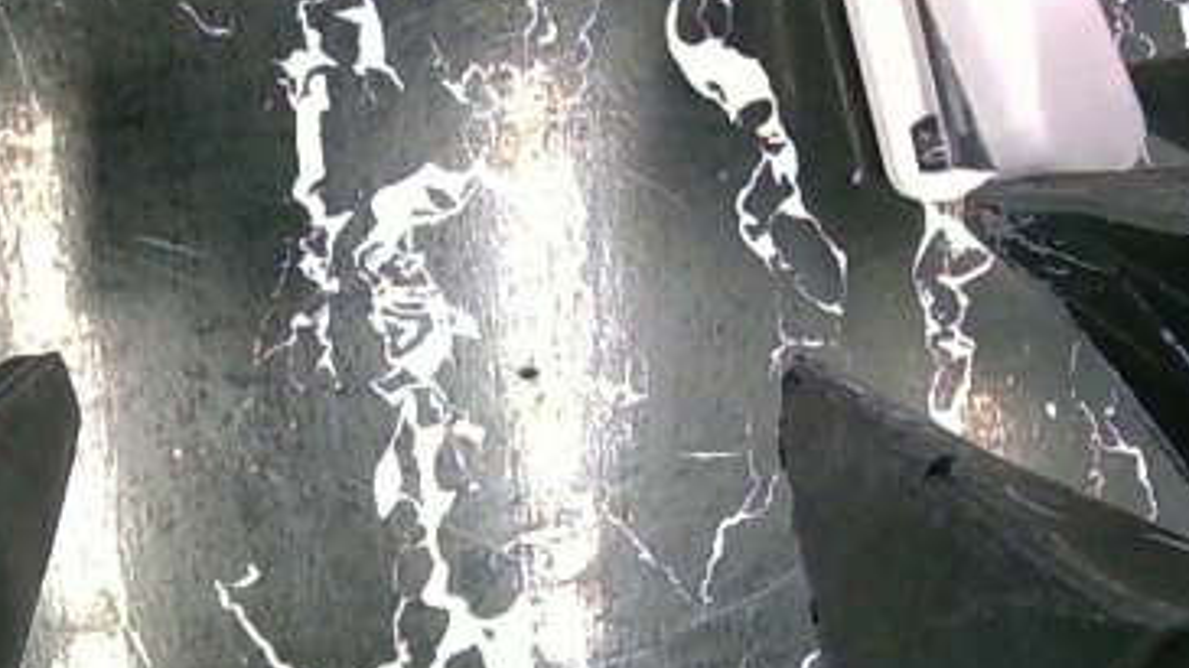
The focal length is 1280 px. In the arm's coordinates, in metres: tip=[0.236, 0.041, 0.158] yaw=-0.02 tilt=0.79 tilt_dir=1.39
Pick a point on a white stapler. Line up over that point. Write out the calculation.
White stapler: pixel (991, 66)
Going straight down, the gripper lands at: (318, 252)
Gap right in the image ≈ 0.132 m
Gap up in the image ≈ 0.044 m
Image right, in the arm's axes = (cos(yaw), sin(yaw)) = (cos(-0.02), sin(-0.02)) = (1.000, -0.020)
Image up, in the arm's axes = (-sin(yaw), cos(yaw)) = (0.020, 1.000)
Move = gap right * image right + gap up * image up = 0.132 * (1.000, -0.020) + 0.044 * (0.020, 1.000) = (0.133, 0.041) m
New position = tip + move = (0.236, 0.041) + (0.133, 0.041) = (0.369, 0.082) m
Distance to move = sqrt(0.133^2 + 0.041^2) = 0.139 m
Lined up before moving (within 0.02 m)? 0.139 >= 0.02, so no
